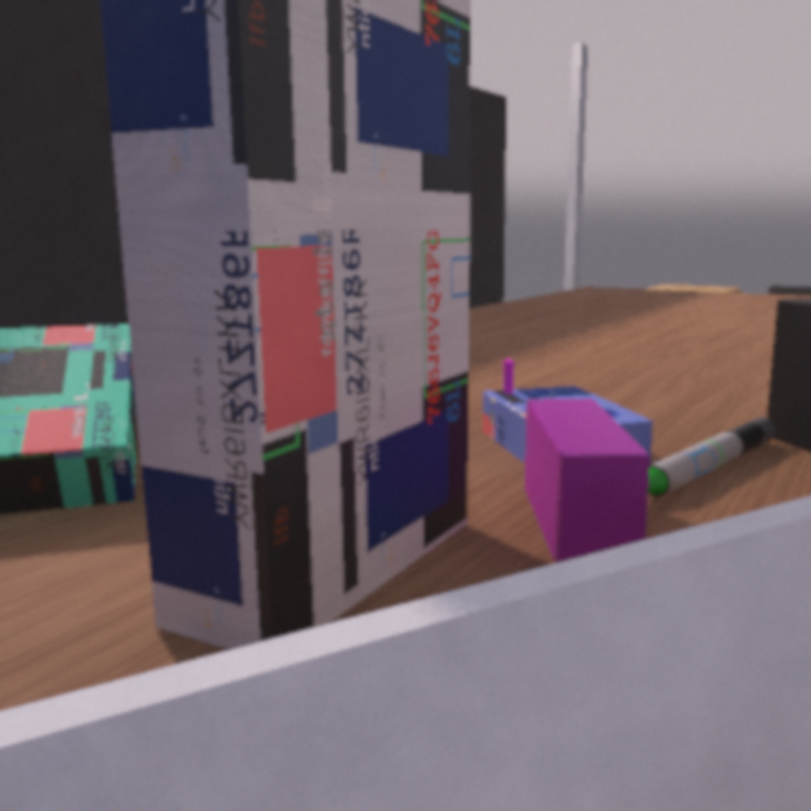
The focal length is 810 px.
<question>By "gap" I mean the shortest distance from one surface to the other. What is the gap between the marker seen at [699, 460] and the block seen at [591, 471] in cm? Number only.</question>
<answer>0.9</answer>
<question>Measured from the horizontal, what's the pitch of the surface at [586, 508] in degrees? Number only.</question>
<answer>90</answer>
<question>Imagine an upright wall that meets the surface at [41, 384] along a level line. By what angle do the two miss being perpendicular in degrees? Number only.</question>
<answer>22</answer>
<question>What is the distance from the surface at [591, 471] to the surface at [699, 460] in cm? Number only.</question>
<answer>11.2</answer>
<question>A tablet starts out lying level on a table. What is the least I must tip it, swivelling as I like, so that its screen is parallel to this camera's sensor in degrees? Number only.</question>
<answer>77</answer>
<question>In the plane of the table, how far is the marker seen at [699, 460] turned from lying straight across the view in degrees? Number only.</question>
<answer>45</answer>
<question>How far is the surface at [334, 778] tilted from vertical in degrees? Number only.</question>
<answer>0</answer>
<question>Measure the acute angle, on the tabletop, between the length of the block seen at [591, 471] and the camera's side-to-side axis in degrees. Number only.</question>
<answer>89</answer>
